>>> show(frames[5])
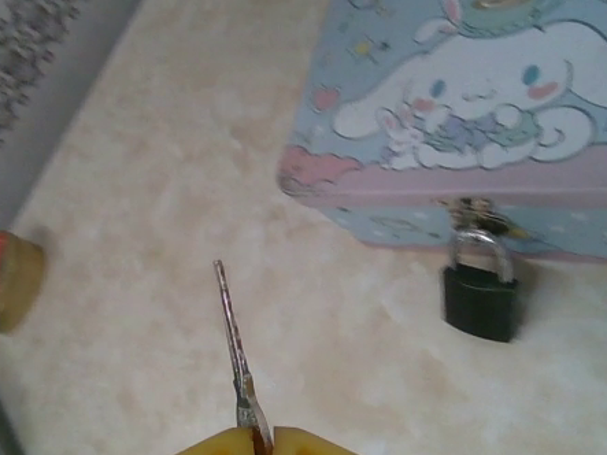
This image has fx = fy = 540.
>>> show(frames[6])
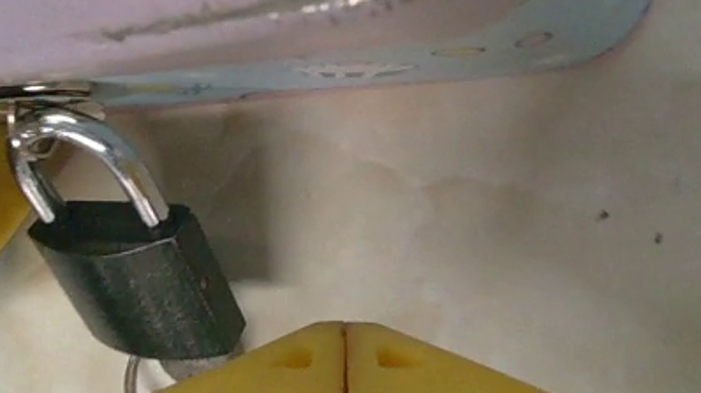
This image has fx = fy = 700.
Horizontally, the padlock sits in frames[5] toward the right.
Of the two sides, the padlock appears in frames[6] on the left.
